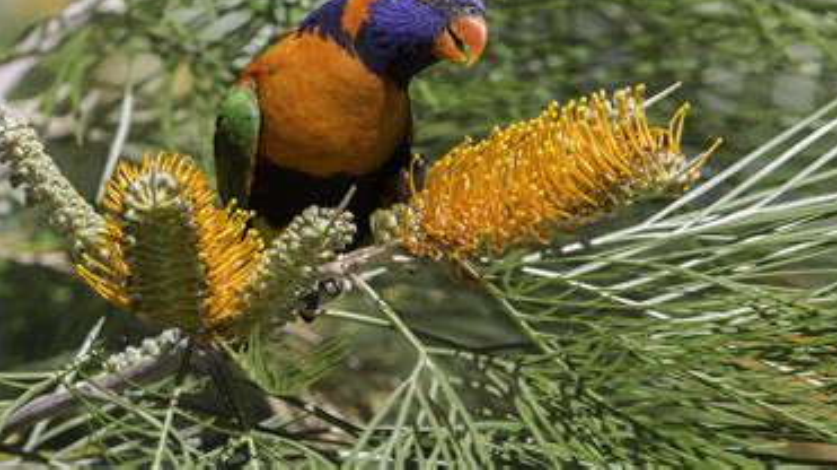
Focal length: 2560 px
Along its longest axis, how long is the yellow grevillea flower at pixel (549, 175)? Answer: 4.3 inches
I'm wondering how far the bird at pixel (341, 98) is from the yellow grevillea flower at pixel (549, 175). Answer: 14.1 inches
When you look at this picture and think about how far things are from the camera, which would you say is nearer, the yellow grevillea flower at pixel (549, 175) or the bird? Answer: The yellow grevillea flower
